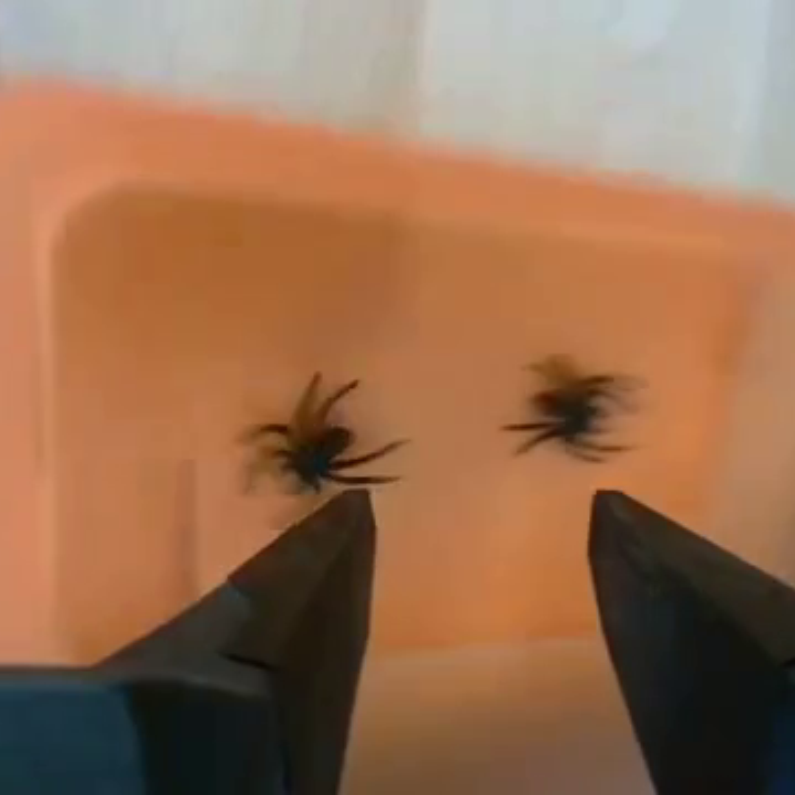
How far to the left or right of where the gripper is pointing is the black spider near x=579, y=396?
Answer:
3.1 centimeters right
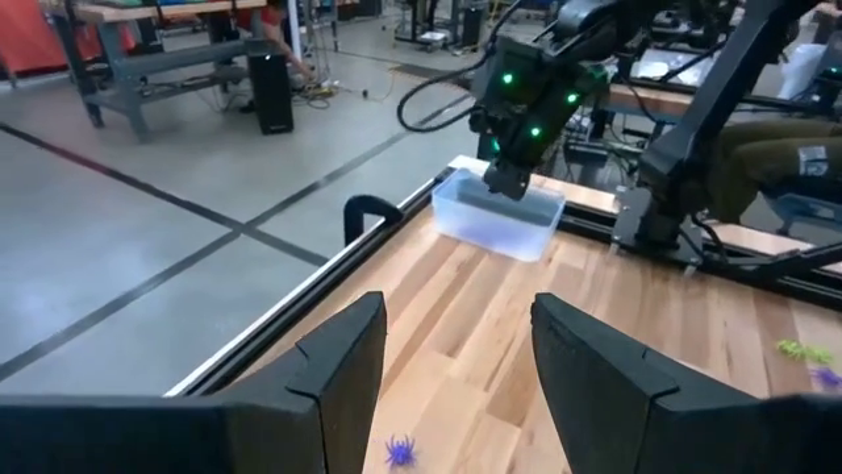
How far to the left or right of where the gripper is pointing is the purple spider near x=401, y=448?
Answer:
3.1 centimeters left
